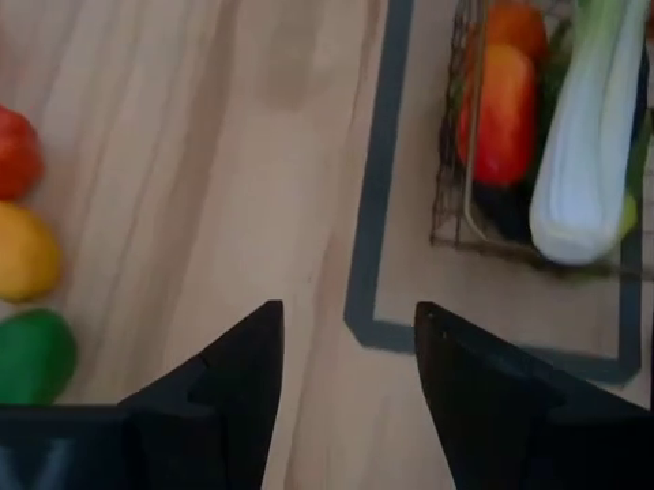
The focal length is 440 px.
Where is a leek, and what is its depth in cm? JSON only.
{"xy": [575, 213], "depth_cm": 24.7}
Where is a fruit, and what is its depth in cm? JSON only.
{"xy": [8, 242], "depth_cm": 29.5}
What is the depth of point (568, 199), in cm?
24.8
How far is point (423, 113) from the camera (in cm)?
42.6
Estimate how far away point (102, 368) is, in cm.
33.9
